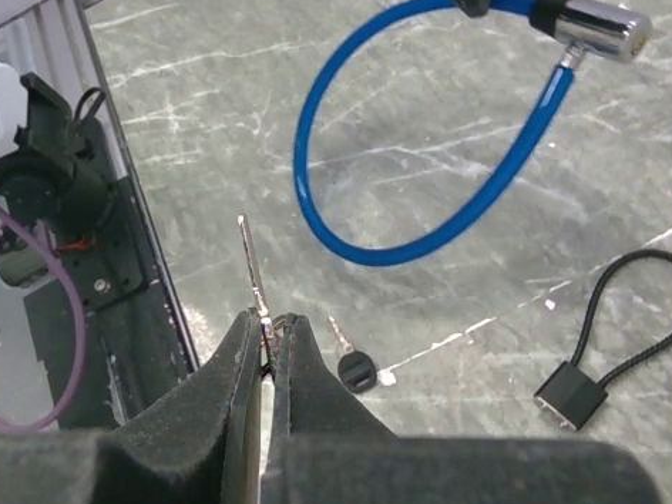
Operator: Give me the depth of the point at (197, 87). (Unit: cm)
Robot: around 58.8cm
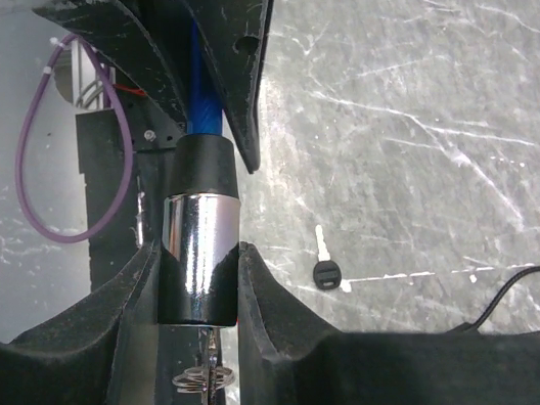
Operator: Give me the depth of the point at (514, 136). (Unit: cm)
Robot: around 48.6cm
